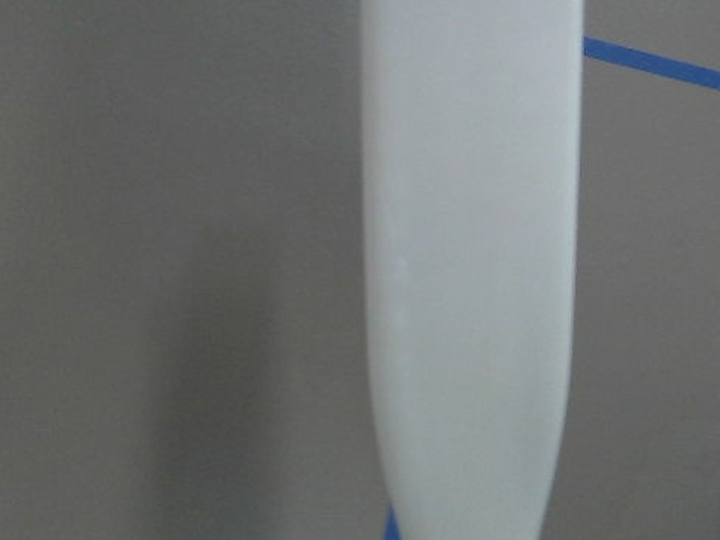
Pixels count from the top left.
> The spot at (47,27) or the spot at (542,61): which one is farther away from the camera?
spot at (47,27)
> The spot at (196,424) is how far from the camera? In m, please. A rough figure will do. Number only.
0.33
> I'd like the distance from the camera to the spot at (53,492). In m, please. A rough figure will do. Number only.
0.33
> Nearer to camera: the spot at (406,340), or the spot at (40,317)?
spot at (406,340)
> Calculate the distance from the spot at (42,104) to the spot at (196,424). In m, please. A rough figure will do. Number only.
0.17
